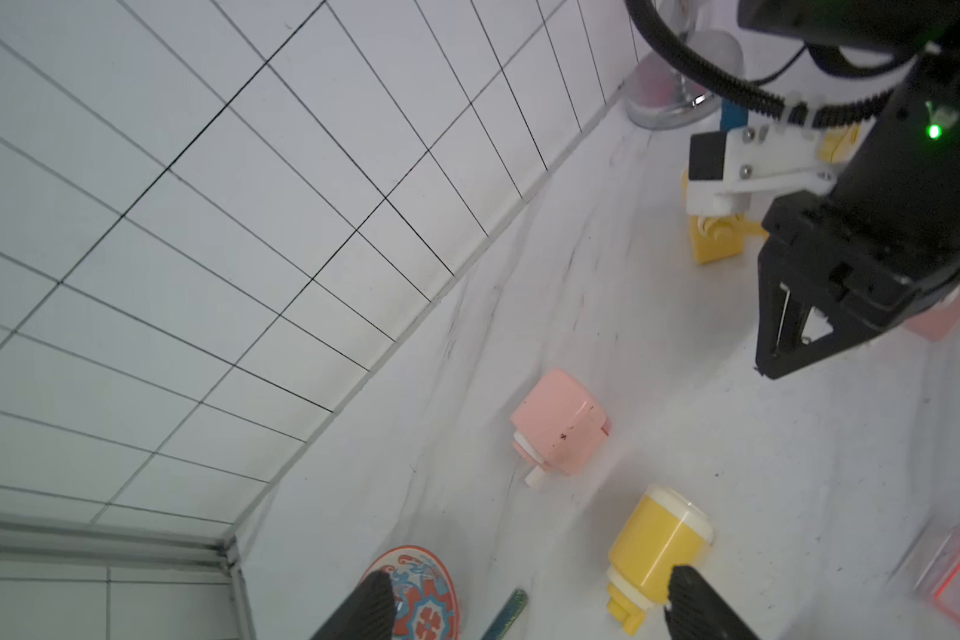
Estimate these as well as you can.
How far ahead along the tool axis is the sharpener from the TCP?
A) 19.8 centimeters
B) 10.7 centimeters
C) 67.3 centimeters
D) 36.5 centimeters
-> B
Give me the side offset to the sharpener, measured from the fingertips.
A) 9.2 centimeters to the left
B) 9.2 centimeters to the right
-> B
